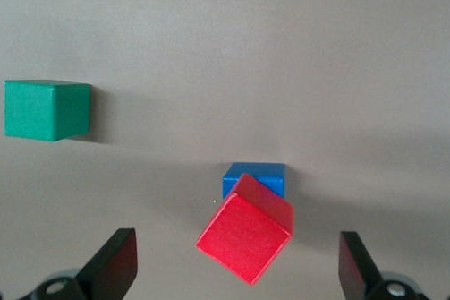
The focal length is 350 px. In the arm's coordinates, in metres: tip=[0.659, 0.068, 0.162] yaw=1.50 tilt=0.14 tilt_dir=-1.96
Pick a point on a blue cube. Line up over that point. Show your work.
Blue cube: at (255, 176)
Spot straight below the gripper: (269, 175)
Offset right in the picture: about -0.011 m
Offset up in the picture: about -0.001 m
Picture right, in the arm's axes = (cos(yaw), sin(yaw)) = (cos(1.50), sin(1.50)) = (0.071, 0.997)
Picture up, in the arm's axes = (-sin(yaw), cos(yaw)) = (-0.997, 0.071)
Move = offset right * picture right + offset up * picture up = -0.011 * (0.071, 0.997) + (-0.001) * (-0.997, 0.071) = (0.000, -0.011) m
Goal = tip + move = (0.659, 0.068) + (0.000, -0.011) = (0.659, 0.057) m
Distance to move = sqrt(0.000^2 + (-0.011)^2) = 0.011 m
Lined up already (within 0.02 m)? 0.011 < 0.02, so yes
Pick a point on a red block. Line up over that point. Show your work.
Red block: at (246, 237)
Spot straight below the gripper: (269, 175)
Offset right in the picture: about -0.010 m
Offset up in the picture: about -0.029 m
Picture right, in the arm's axes = (cos(yaw), sin(yaw)) = (cos(1.50), sin(1.50)) = (0.071, 0.997)
Picture up, in the arm's axes = (-sin(yaw), cos(yaw)) = (-0.997, 0.071)
Move = offset right * picture right + offset up * picture up = -0.010 * (0.071, 0.997) + (-0.029) * (-0.997, 0.071) = (0.028, -0.012) m
Goal = tip + move = (0.659, 0.068) + (0.028, -0.012) = (0.687, 0.056) m
Distance to move = sqrt(0.028^2 + (-0.012)^2) = 0.030 m
Lined up already (within 0.02 m)? 0.030 >= 0.02, so no
